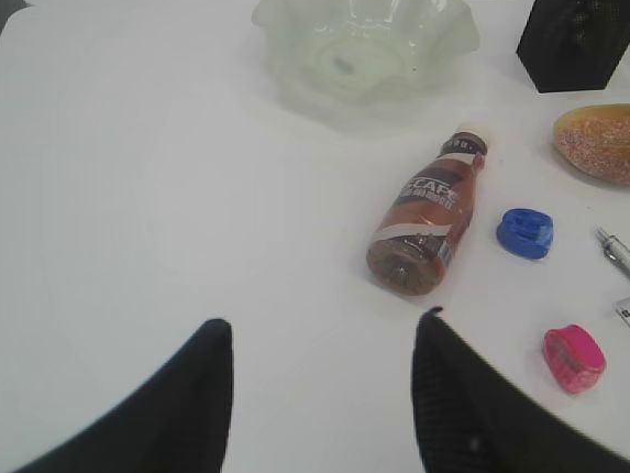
So how far away from us is the spot at (80, 130) in this picture?
It's roughly 497 mm from the lens.
Which is the more faraway one, the spot at (131, 100) or the spot at (349, 295)?
The spot at (131, 100) is farther.
I'd like the distance from the camera to the spot at (249, 404).
The depth is 357 mm.
Depth of the spot at (58, 193) from the viewer?
I'd estimate 454 mm.
What's the length of the vector from the spot at (131, 100) to the spot at (249, 404)?
Best guess: 323 mm.
What distance separates the spot at (297, 300) from the camera?
Close to 401 mm.
